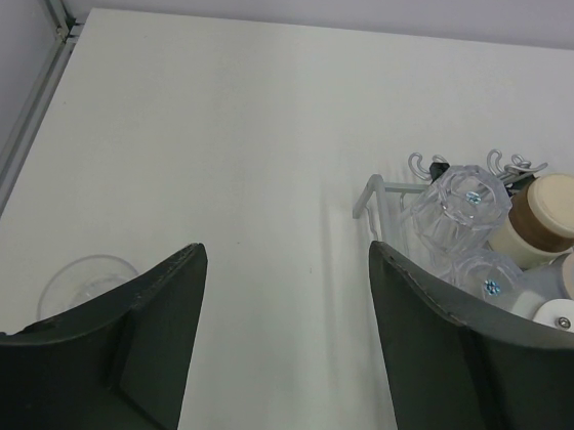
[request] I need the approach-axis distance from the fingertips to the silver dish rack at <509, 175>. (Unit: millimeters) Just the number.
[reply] 214
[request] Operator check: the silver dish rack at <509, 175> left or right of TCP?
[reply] right
